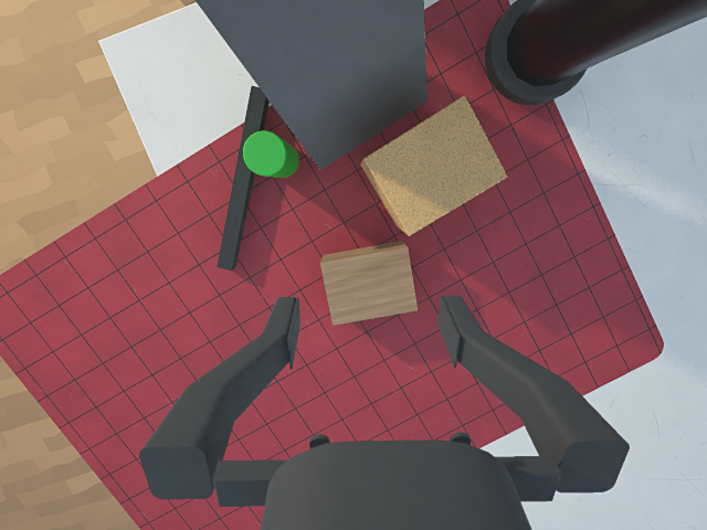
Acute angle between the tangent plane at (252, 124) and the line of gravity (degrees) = 90
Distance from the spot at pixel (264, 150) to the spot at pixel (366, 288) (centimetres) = 14.7
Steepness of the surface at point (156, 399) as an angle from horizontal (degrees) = 0
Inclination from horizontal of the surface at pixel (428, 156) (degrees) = 0
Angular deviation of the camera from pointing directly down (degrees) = 11
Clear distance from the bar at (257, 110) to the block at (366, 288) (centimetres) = 8.2
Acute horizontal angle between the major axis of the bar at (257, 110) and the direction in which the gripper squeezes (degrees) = 76
